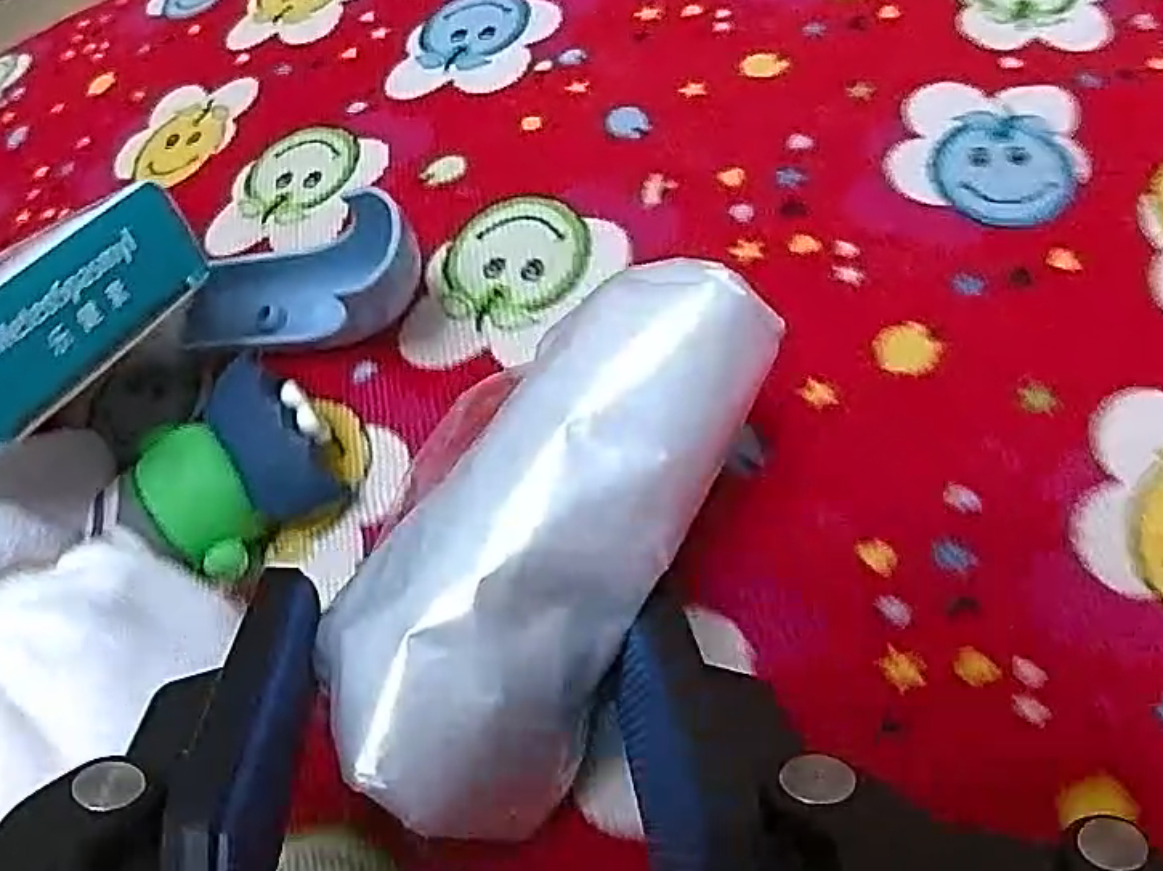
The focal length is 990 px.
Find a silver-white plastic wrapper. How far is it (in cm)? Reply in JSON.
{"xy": [541, 526], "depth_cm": 10.3}
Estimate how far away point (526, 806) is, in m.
0.108
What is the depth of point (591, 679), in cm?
10.6
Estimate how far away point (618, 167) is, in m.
0.178
